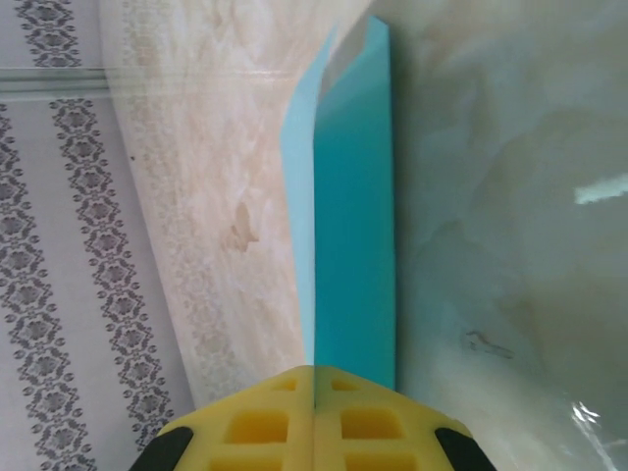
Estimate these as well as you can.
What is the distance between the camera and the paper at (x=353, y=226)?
111 mm
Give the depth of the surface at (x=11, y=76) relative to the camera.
629 mm
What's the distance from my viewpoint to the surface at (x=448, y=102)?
87 mm
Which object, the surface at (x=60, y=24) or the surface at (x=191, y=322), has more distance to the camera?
the surface at (x=60, y=24)
